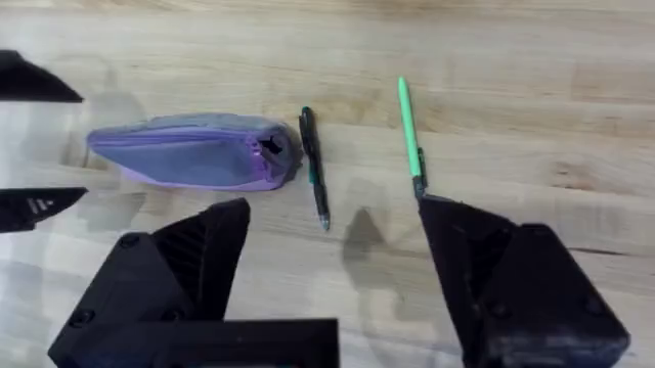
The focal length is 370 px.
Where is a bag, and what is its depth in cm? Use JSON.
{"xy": [206, 151], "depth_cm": 37.4}
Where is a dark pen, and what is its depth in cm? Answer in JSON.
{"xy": [308, 124], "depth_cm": 43.1}
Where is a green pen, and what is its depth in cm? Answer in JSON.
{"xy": [415, 152], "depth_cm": 40.0}
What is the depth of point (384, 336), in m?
0.389
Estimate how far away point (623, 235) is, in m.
0.356
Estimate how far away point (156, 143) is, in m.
0.370
